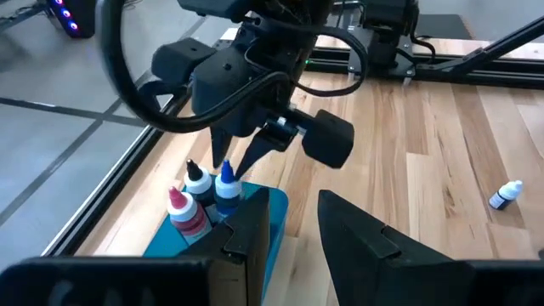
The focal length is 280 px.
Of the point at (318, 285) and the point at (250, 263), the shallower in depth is the point at (250, 263).
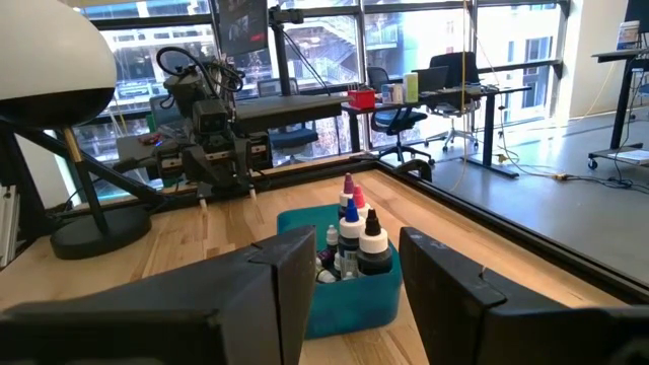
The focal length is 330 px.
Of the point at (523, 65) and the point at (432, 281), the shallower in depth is the point at (432, 281).
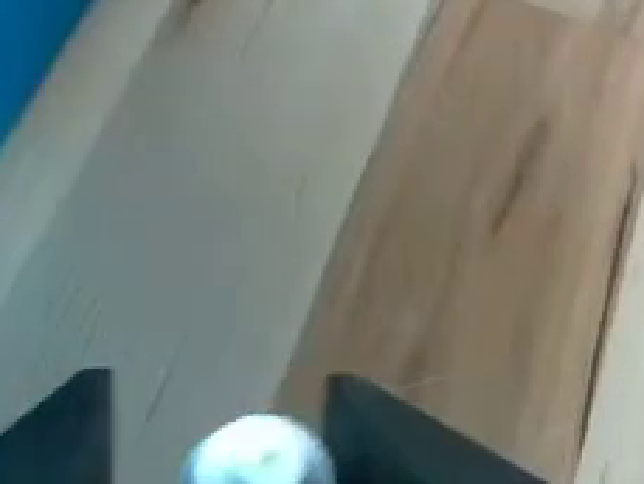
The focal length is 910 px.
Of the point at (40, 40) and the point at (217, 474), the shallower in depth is the point at (217, 474).
